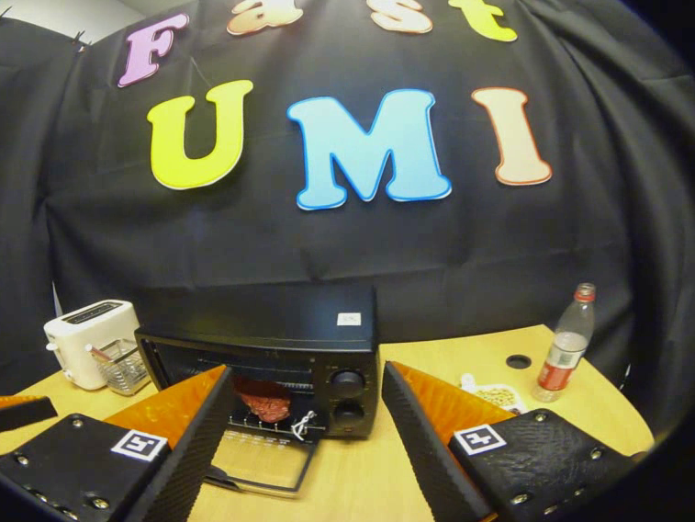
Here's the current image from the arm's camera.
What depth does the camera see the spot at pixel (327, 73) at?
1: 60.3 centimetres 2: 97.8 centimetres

1

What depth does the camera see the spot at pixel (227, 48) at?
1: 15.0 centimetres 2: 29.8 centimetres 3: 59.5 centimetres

3

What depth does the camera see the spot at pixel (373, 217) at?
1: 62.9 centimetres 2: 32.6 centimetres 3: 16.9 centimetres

1

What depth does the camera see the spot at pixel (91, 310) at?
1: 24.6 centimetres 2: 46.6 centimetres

2

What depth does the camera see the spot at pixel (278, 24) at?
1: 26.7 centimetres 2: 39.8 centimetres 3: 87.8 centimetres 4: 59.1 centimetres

4

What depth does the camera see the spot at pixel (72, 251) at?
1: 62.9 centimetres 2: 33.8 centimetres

1

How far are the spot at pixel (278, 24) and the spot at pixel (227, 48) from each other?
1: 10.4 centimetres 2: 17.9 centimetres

2

